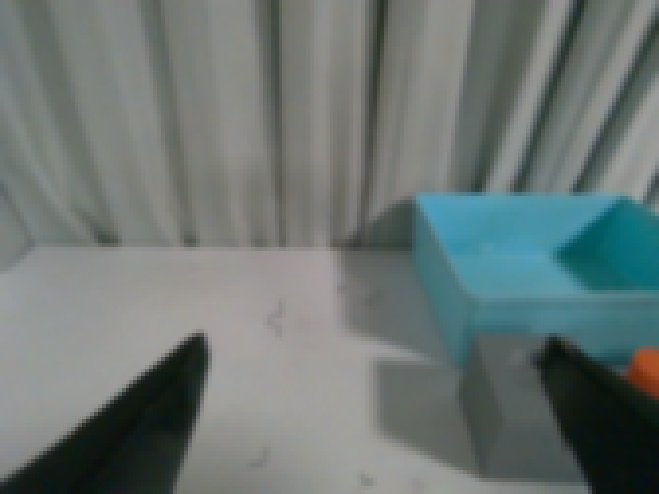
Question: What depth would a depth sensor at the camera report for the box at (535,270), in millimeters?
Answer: Approximately 597 mm

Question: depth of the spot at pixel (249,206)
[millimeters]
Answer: Approximately 602 mm

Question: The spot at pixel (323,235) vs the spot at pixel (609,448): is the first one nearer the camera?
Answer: No

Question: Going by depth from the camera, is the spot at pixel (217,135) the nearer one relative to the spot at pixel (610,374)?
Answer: No

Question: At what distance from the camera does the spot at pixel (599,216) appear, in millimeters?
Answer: Approximately 597 mm

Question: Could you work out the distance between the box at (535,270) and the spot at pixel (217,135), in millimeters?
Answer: Approximately 484 mm

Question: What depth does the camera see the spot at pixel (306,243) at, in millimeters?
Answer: Approximately 638 mm

